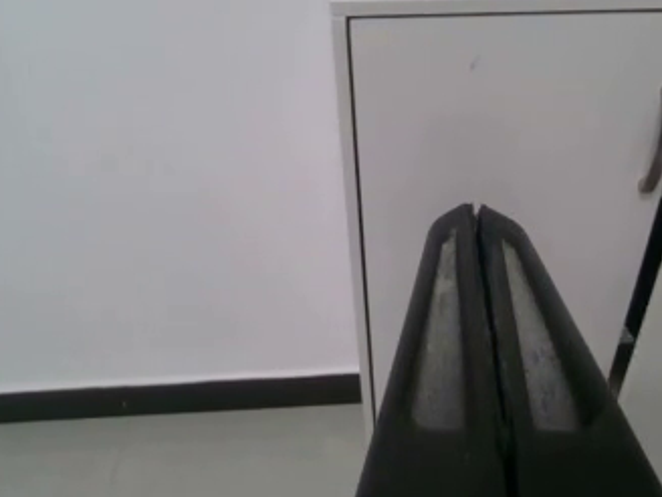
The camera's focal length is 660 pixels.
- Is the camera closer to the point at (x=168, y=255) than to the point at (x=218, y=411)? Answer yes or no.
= Yes.
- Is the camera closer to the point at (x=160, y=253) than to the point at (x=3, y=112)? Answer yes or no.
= No.
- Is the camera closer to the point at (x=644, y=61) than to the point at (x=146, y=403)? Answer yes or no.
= Yes.
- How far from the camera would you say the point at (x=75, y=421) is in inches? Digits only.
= 44.1
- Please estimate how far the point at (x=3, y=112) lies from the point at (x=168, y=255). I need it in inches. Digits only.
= 9.9
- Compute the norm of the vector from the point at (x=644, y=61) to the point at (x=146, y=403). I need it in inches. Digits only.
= 35.8
